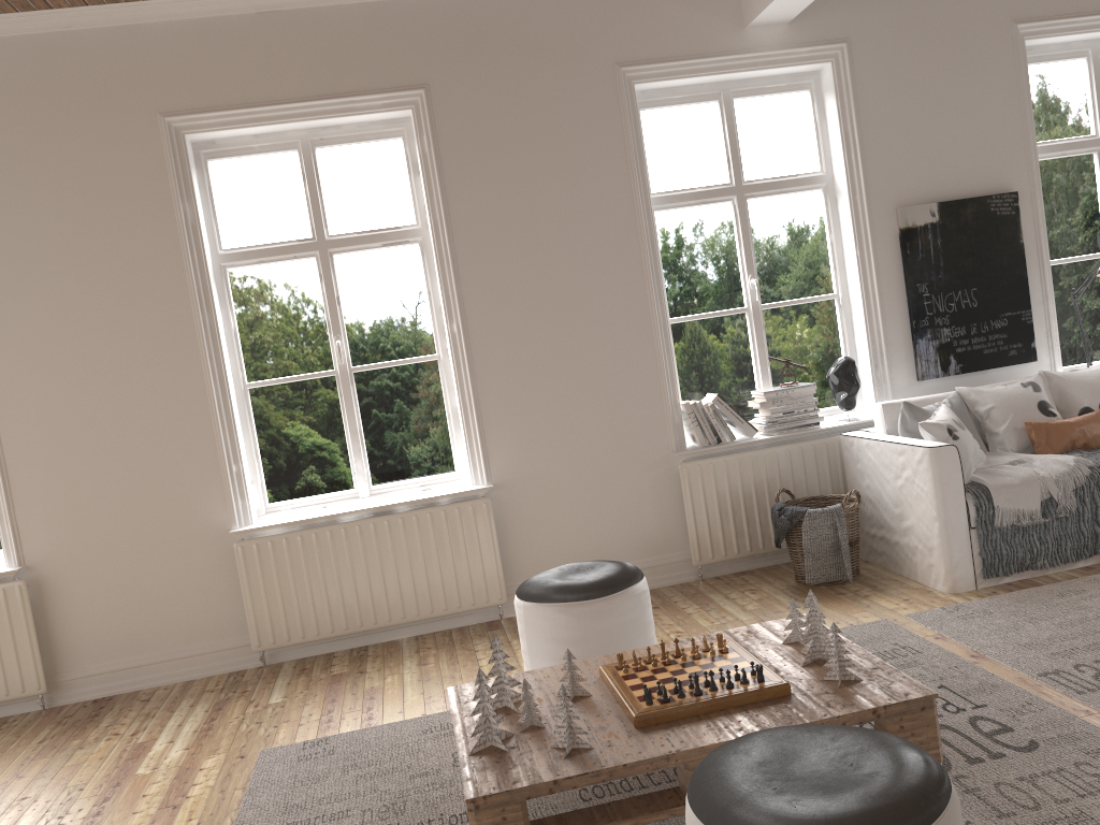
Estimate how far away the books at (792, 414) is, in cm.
497.7
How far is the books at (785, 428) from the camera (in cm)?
497.7
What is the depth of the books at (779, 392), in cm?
497.3
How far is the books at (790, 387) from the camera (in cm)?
496.0
